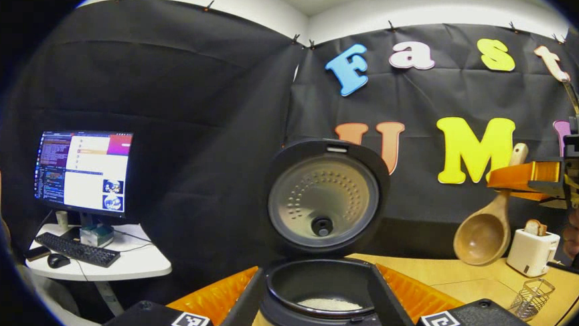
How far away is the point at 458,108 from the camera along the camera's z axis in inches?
23.26

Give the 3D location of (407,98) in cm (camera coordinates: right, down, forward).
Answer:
(48.2, -32.3, 75.4)

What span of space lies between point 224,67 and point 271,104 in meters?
0.34

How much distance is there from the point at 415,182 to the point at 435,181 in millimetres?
79

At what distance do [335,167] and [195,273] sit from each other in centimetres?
89.8

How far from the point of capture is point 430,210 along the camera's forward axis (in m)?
0.63

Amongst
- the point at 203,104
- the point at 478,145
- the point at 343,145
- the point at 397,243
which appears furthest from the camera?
the point at 203,104

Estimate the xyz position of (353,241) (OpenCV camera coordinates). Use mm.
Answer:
(115, 163, 352)

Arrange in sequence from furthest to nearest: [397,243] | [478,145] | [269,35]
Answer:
[269,35] → [397,243] → [478,145]

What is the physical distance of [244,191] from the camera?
0.98 metres

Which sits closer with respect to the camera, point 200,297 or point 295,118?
point 200,297

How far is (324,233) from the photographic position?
34.2 centimetres

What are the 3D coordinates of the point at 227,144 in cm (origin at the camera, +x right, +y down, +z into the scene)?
(-28.3, -9.6, 94.4)

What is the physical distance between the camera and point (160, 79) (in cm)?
69.9

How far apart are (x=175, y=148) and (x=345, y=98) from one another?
818 millimetres

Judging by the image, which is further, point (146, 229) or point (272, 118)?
point (272, 118)

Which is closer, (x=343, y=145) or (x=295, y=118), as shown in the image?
(x=343, y=145)

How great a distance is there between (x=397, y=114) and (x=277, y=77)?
690 millimetres

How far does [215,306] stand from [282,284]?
270 millimetres

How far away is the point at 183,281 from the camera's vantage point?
0.74 metres

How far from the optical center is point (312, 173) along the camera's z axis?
1.055 feet

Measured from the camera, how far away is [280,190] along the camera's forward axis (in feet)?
1.07

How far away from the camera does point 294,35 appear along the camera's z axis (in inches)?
48.02
